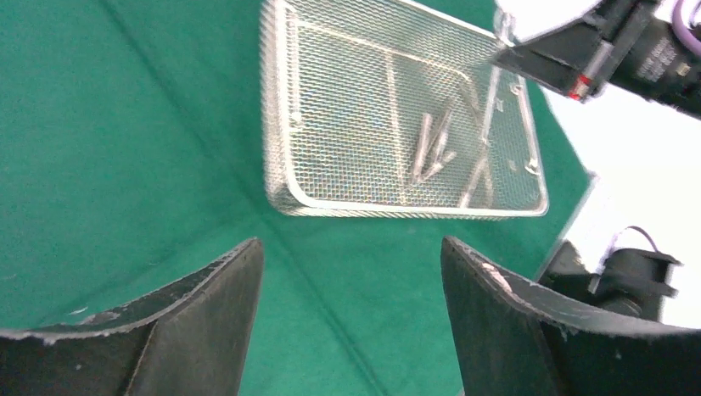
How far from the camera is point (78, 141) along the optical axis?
11.13 inches

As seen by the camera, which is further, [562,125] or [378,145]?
[562,125]

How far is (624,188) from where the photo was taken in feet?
2.230

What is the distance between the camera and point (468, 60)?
1.748ft

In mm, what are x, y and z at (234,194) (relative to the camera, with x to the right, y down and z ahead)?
(-105, -3, 334)

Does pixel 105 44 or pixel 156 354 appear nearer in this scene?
pixel 156 354

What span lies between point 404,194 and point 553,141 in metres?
0.370

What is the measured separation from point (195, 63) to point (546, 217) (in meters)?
0.536

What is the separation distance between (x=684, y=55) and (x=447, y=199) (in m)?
0.258

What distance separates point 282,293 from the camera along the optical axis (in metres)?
0.335

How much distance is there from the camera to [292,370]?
325mm

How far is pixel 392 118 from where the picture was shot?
0.451 meters

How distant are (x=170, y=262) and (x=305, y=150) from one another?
16.5cm

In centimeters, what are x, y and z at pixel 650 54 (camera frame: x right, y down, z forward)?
(23.9, -11.4, 28.6)

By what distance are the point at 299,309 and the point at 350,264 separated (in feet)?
0.231

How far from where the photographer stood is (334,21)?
42.9 centimetres

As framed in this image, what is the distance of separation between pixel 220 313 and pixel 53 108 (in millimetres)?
281

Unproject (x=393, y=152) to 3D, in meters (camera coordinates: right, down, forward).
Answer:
(0.051, -0.055, 0.439)

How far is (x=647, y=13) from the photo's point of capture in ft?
0.908

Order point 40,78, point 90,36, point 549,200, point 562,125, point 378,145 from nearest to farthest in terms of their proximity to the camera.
point 40,78
point 90,36
point 378,145
point 549,200
point 562,125

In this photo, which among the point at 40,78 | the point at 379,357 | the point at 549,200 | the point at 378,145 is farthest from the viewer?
the point at 549,200

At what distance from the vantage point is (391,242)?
0.410 meters
